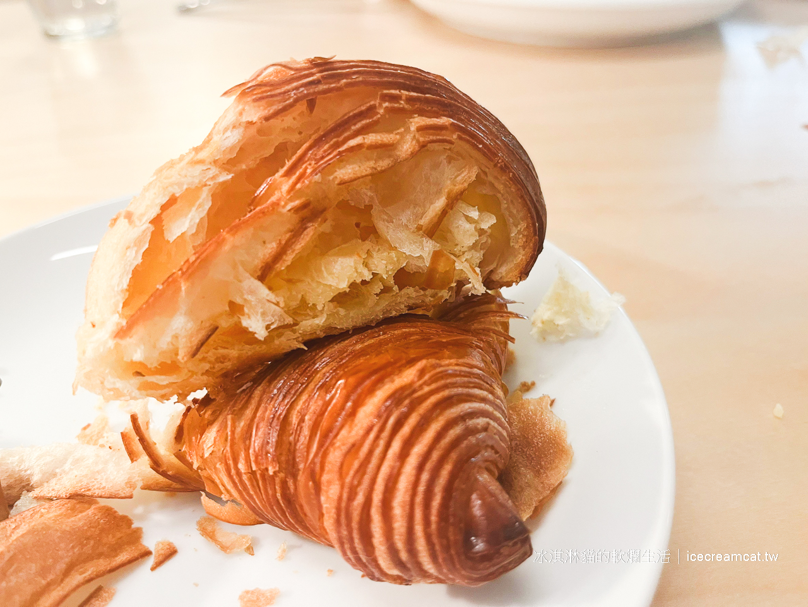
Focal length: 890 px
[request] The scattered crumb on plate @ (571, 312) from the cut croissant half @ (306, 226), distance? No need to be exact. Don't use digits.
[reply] Seven centimetres
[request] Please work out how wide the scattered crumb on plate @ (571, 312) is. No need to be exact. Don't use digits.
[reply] Two centimetres
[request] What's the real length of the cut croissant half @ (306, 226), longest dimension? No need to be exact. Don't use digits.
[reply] Nine centimetres
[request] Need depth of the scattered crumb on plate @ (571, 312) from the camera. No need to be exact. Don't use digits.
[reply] Twenty centimetres
